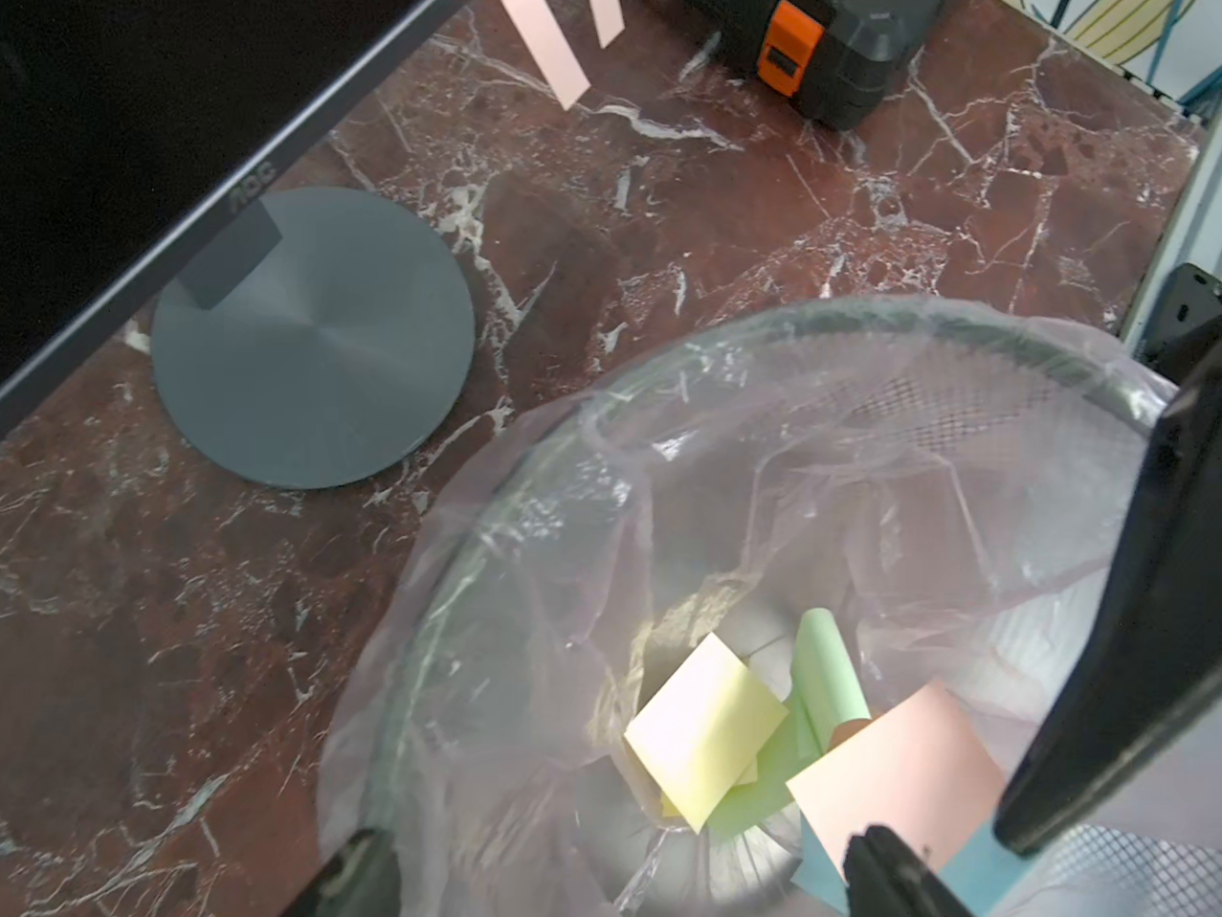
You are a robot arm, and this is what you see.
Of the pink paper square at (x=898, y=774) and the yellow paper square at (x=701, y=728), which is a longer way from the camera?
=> the yellow paper square
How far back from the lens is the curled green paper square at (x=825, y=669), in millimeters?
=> approximately 284 mm
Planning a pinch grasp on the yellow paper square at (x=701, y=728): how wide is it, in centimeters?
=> approximately 7.0 cm
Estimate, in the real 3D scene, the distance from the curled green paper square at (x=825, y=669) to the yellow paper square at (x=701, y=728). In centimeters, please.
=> approximately 6.6 cm
